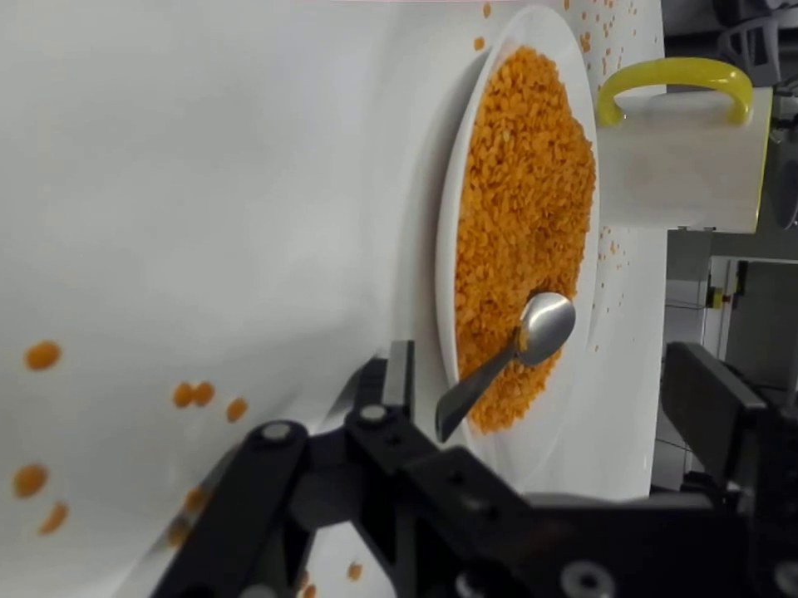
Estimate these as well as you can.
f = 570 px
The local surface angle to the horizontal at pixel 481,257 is 11°.
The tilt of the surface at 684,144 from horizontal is 87°.
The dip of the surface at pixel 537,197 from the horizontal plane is 27°.
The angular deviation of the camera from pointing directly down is 59°.
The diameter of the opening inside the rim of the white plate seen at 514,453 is 17.7 centimetres.
